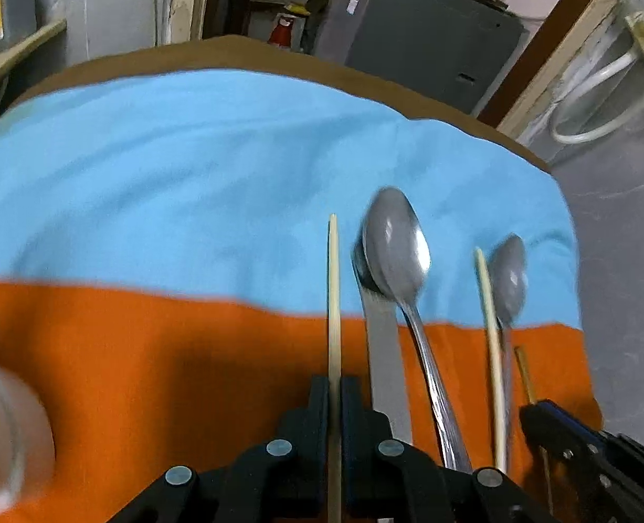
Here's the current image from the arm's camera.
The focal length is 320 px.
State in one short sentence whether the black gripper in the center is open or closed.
The gripper is closed around a thin stick.
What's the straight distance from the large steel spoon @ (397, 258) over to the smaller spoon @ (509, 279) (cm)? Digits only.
7.7
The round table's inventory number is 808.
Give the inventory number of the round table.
Number 808
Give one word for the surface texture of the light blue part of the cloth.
Wrinkled
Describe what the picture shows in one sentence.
A black gripper holds a thin wooden stick over a round table, with metal spoons and other utensils lying on a blue and orange cloth.
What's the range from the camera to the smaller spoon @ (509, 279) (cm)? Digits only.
16.6
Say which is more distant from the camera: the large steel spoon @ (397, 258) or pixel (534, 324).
pixel (534, 324)
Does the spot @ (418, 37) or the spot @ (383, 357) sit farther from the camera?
spot @ (418, 37)
